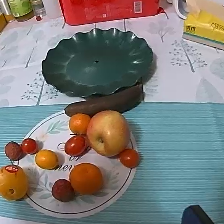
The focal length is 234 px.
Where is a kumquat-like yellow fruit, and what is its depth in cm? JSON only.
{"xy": [47, 159], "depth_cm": 35.3}
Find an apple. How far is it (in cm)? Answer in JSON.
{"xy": [108, 132], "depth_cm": 31.5}
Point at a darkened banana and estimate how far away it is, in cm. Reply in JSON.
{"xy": [109, 102], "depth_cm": 39.1}
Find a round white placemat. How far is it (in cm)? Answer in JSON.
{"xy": [83, 208], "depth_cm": 32.2}
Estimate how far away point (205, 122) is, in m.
0.364
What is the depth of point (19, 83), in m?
0.518
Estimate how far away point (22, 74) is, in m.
0.536
